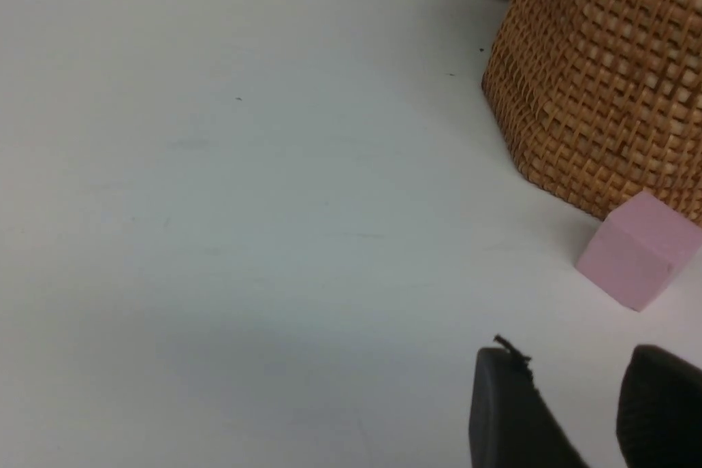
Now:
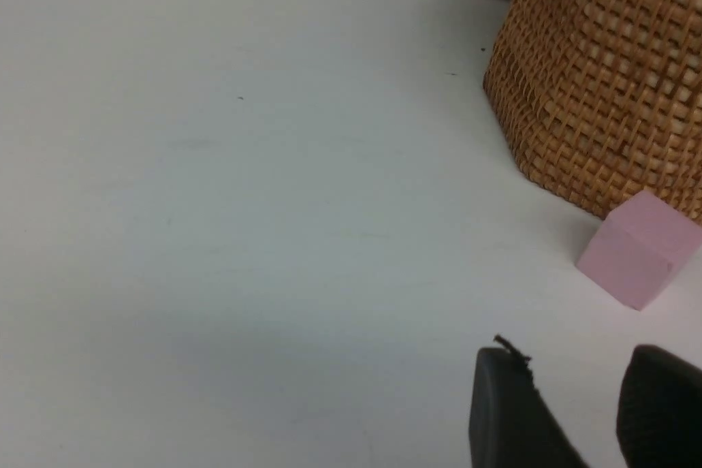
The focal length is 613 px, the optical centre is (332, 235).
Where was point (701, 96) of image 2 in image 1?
[701, 97]
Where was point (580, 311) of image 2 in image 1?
[579, 313]
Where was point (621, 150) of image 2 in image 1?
[621, 151]
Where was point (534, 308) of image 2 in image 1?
[532, 309]
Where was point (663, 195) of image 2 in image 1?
[662, 196]
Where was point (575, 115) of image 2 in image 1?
[573, 116]
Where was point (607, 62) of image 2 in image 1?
[606, 62]
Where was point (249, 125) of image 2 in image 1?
[247, 126]
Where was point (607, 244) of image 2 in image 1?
[605, 246]
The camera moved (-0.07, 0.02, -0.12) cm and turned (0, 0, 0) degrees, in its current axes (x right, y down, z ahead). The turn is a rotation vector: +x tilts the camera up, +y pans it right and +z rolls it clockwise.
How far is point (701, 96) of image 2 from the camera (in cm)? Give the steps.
Match in image 1: (701, 97)
Lens distortion: small
Without the rotation = (701, 97) rotated by (0, 0, 0) degrees = (701, 97)
Disparity in y = 97 - 96 = 1 px, too small to triangulate
Depth ≈ 27.1 cm
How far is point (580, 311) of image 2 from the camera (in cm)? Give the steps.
Match in image 1: (579, 313)
Lens distortion: small
Without the rotation = (579, 313) rotated by (0, 0, 0) degrees = (579, 313)
Disparity in y = 313 - 311 = 2 px, too small to triangulate
Depth ≈ 27.5 cm
